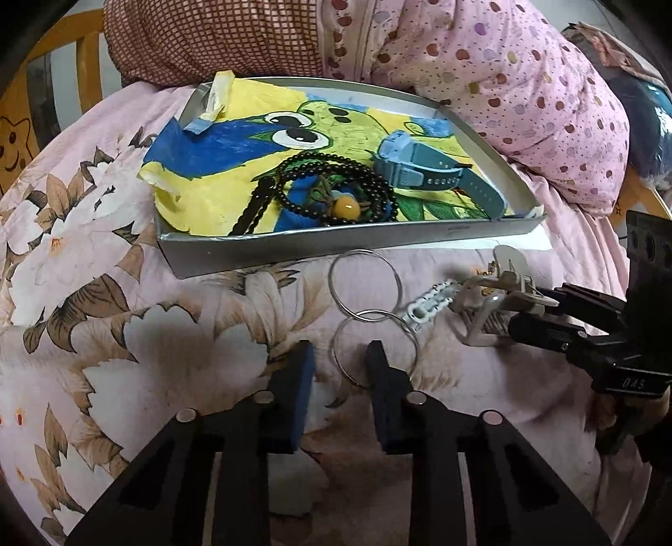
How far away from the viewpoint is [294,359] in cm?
9.9

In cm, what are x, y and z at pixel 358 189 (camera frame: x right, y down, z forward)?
(1.6, -6.9, 18.0)

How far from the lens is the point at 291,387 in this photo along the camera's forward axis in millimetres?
83

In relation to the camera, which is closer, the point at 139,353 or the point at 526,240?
the point at 139,353

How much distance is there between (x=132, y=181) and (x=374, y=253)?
19.2 centimetres

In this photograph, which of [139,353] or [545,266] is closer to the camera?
[139,353]

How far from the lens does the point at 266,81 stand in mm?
229

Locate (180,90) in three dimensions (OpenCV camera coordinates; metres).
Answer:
(-0.225, -0.276, 0.240)

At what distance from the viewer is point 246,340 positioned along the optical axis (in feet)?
0.34

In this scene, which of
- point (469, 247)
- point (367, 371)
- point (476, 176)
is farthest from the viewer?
point (469, 247)

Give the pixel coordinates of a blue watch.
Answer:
(420, 168)

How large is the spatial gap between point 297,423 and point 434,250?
149 millimetres

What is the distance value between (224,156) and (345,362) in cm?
18.1

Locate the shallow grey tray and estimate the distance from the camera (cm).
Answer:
(294, 248), 12.9 cm

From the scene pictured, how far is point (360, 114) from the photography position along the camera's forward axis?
274 millimetres

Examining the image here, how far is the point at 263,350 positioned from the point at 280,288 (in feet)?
0.10

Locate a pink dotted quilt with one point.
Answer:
(504,84)

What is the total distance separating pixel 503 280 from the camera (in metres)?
0.12

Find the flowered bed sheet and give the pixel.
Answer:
(105, 336)

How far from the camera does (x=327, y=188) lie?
0.16 meters

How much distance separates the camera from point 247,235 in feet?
0.36

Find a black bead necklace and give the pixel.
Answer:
[336, 185]
